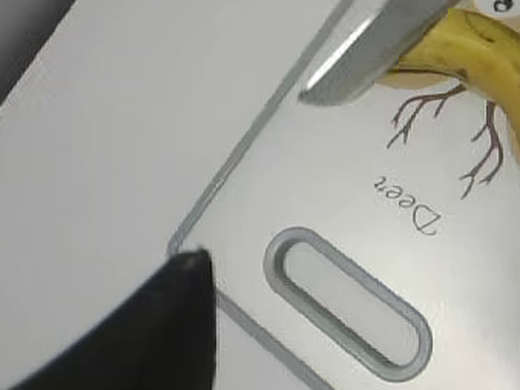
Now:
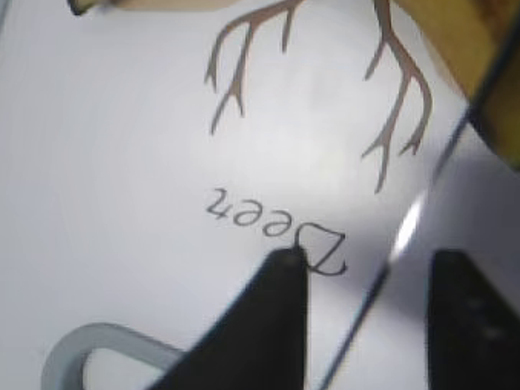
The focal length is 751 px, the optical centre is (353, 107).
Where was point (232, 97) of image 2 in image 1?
[402, 133]
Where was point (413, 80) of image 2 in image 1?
[496, 148]
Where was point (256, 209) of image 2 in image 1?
[399, 191]
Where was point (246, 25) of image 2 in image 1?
[420, 100]
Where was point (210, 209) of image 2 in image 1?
[376, 185]
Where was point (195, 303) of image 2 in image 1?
[355, 230]
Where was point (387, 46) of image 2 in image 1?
[487, 128]
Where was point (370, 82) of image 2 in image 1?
[473, 143]
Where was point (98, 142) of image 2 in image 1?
[332, 137]
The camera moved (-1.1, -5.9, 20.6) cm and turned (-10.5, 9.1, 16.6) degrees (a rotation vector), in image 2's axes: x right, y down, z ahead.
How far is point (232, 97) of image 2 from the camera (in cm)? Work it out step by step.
Same point in image 1: (402, 133)
Lens distortion: small
Without the rotation = (402, 133) rotated by (10.5, -9.1, -16.6) degrees = (269, -2)
Parallax in y = -2 - 97 = -99 px
Pixels from centre = -2 - 107 = -109 px
Depth = (focal length · move down - pixels from centre · move ahead) / parallax = (751 · (-5.9) - (-109) · 20.6) / (-99) = (-4430.9 - (-2245.4)) / (-99) = -2185.5 / (-99) = 22.1 cm
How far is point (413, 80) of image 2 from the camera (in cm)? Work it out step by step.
Same point in image 1: (496, 148)
Lens distortion: small
Without the rotation = (496, 148) rotated by (10.5, -9.1, -16.6) degrees = (363, -13)
Parallax in y = -13 - 80 = -93 px
Pixels from centre = -13 - 107 = -120 px
Depth = (focal length · move down - pixels from centre · move ahead) / parallax = (751 · (-5.9) - (-120) · 20.6) / (-93) = (-4430.9 - (-2472)) / (-93) = -1958.9 / (-93) = 21.1 cm
